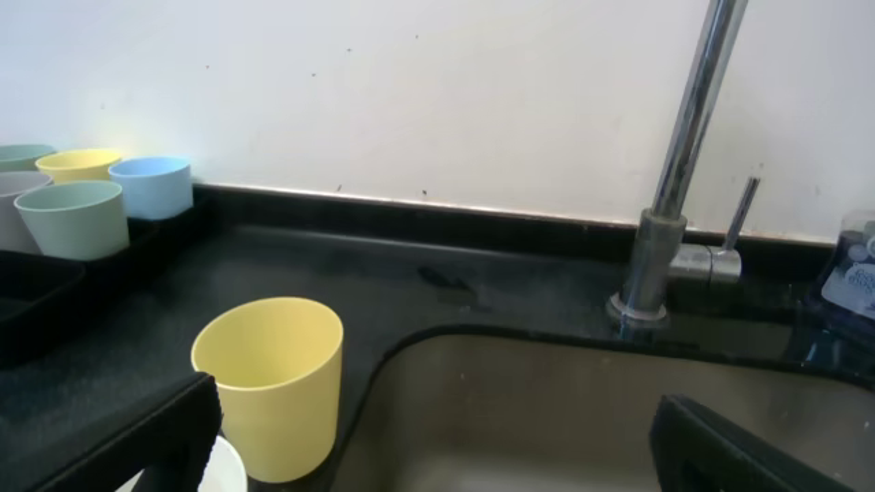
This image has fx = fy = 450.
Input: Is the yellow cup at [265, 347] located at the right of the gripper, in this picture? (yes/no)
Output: No.
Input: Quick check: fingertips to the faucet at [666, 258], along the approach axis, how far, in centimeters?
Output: About 26.8 centimeters, forward only.
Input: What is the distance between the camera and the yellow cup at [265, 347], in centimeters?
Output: Depth: 27.1 centimeters.
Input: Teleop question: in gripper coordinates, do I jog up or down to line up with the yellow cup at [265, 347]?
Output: Move down.
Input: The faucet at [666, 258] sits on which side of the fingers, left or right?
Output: Easy: right.
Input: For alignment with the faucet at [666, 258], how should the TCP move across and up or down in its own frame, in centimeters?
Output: You'd move 19.3 centimeters right and 11.2 centimeters down.
